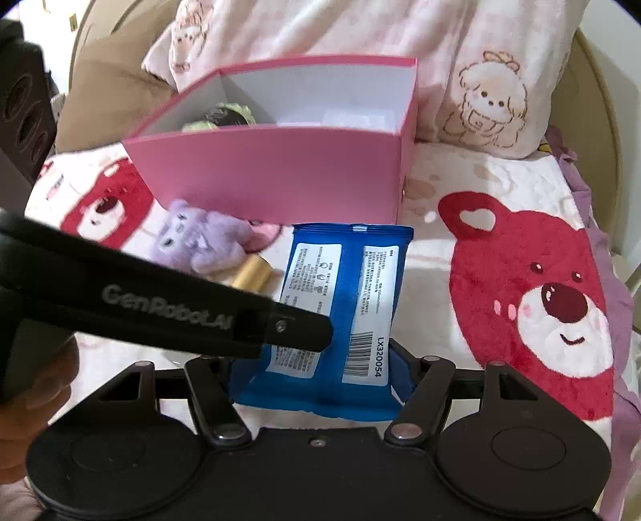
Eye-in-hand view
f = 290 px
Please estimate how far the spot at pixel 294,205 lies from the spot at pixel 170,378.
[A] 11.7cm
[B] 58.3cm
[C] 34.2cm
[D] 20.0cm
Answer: D
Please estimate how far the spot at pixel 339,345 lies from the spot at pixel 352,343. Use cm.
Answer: 0.6cm.
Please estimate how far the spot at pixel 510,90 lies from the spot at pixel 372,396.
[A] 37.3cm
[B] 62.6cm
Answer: A
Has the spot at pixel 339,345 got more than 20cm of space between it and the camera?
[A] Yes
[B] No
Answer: B
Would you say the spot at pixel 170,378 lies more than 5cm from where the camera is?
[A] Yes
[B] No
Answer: A
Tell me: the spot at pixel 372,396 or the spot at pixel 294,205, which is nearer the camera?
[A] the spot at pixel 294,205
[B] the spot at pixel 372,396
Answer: B
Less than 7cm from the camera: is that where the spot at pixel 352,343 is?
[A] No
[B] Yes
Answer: A
